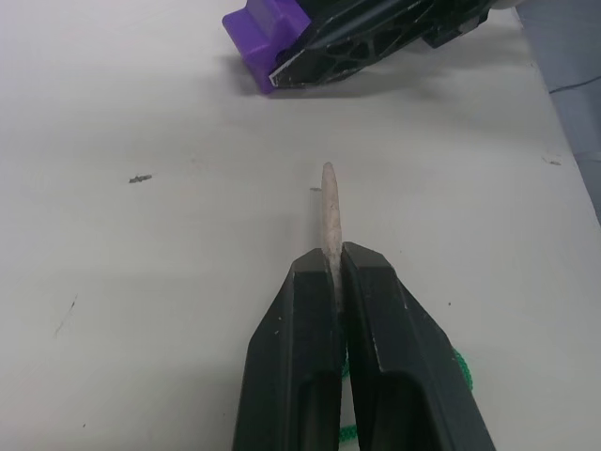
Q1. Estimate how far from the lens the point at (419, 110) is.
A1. 0.15 m.

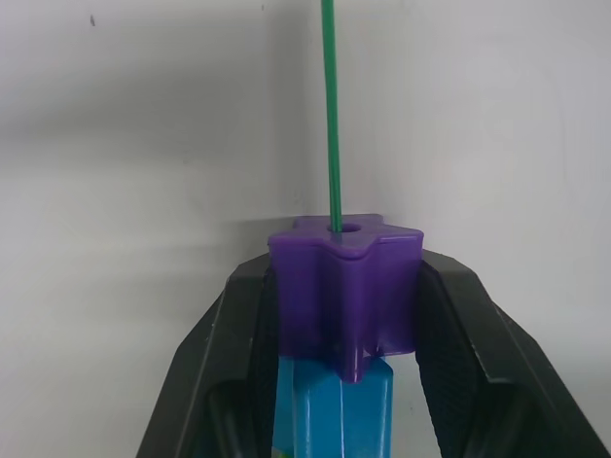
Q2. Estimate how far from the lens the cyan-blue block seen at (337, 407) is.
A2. 0.09 m.

